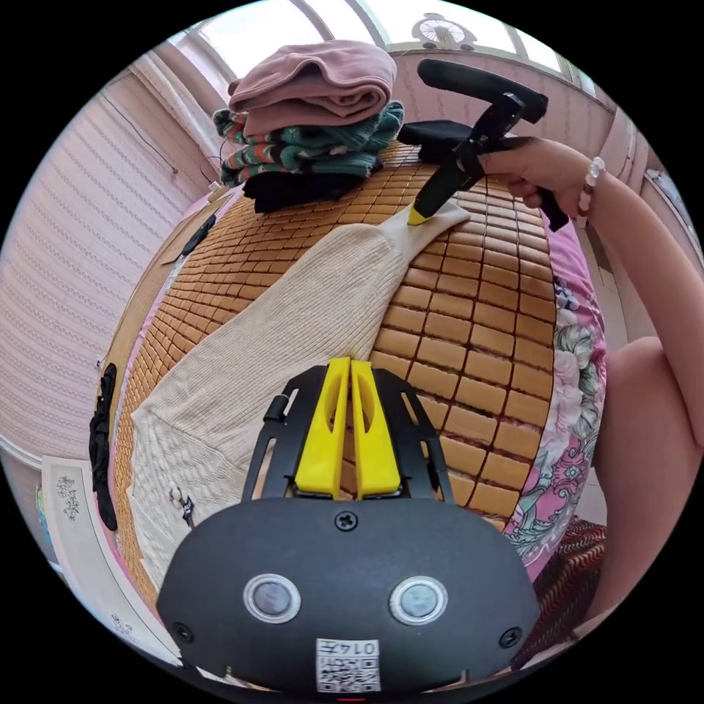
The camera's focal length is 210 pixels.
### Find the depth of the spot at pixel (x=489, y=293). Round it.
Estimated at 15 centimeters.

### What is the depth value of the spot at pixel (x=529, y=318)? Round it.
About 13 centimeters from the camera.

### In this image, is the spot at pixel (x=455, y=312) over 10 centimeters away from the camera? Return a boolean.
true

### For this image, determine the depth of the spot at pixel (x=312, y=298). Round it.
Approximately 21 centimeters.

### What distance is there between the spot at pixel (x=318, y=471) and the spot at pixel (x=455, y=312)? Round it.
Approximately 16 centimeters.

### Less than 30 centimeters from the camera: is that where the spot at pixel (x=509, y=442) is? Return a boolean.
true

